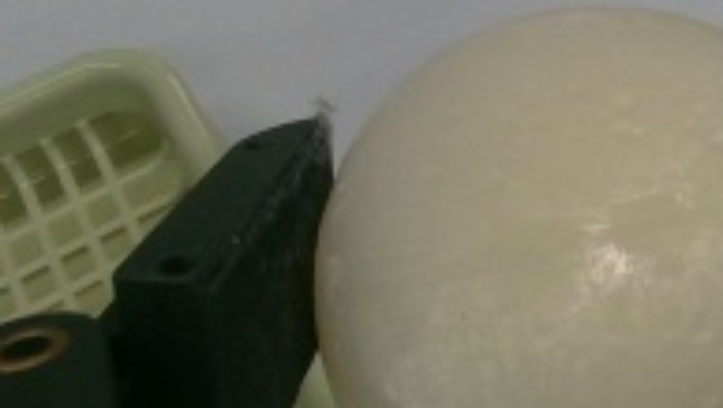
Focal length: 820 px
Question: From the pale green soap dish at pixel (x=5, y=237), how far is the cream ball at pixel (x=616, y=293)?
Answer: The real-world distance between the pale green soap dish at pixel (x=5, y=237) and the cream ball at pixel (x=616, y=293) is approximately 16.5 cm.

Question: What's the z-distance of the pale green soap dish at pixel (x=5, y=237) from the camera?
Answer: The pale green soap dish at pixel (x=5, y=237) is at a depth of 20.1 cm.

Question: What's the camera depth reading for point (x=443, y=364)?
Answer: From where the picture was taken, point (x=443, y=364) is about 7.5 cm away.

Question: Is the cream ball at pixel (x=616, y=293) out past 20 cm from the camera? (yes/no)
Answer: No.

Question: Is point (x=260, y=1) in excess of 52 cm from the lens? (yes/no)
Answer: No.

Question: Tell me which of point (x=88, y=196) and point (x=560, y=230) is more distant from the lens.
Answer: Checking point (x=88, y=196) against point (x=560, y=230), the farther from the camera turns out to be point (x=88, y=196).

